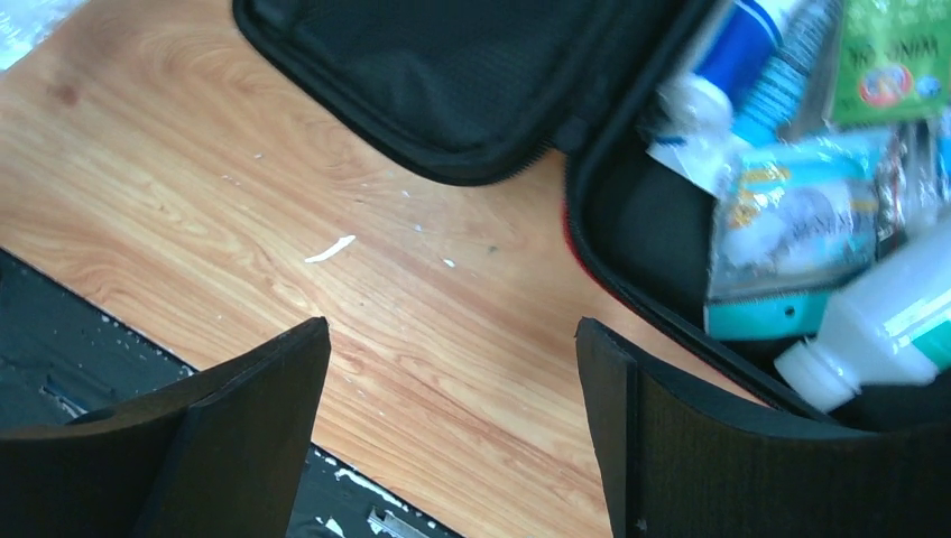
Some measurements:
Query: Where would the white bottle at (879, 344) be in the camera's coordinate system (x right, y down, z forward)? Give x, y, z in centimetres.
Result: 16.5, 3.2, 19.2
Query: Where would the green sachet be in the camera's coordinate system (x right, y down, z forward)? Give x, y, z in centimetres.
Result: 15.9, -7.1, 18.0
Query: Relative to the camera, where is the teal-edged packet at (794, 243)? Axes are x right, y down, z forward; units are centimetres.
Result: 14.4, -1.0, 21.2
